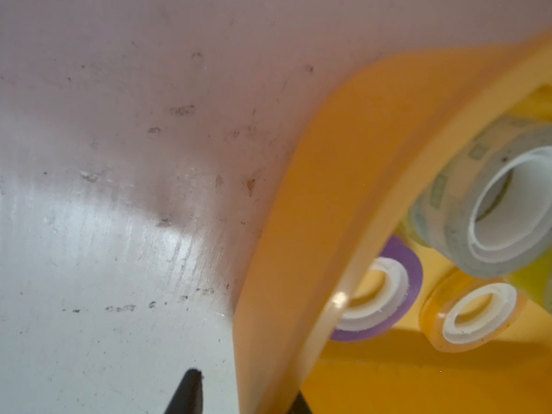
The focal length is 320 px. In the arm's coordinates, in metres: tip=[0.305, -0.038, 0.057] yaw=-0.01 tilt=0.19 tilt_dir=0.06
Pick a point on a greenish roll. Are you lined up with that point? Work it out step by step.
Greenish roll: at (528, 278)
Going straight down, the gripper lands at: (232, 390)
Offset right in the picture ≈ 0.118 m
Offset up in the picture ≈ 0.012 m
Picture right, in the arm's axes = (cos(yaw), sin(yaw)) = (cos(-0.01), sin(-0.01)) = (1.000, -0.010)
Picture up, in the arm's axes = (-sin(yaw), cos(yaw)) = (0.010, 1.000)
Move = offset right × picture right + offset up × picture up = 0.118 × (1.000, -0.010) + 0.012 × (0.010, 1.000) = (0.118, 0.011) m
New position = tip + move = (0.305, -0.038) + (0.118, 0.011) = (0.423, -0.027) m
Length of the move = √(0.118² + 0.011²) = 0.119 m
Lined up (within 0.02 m)? 0.119 ≥ 0.02, so no
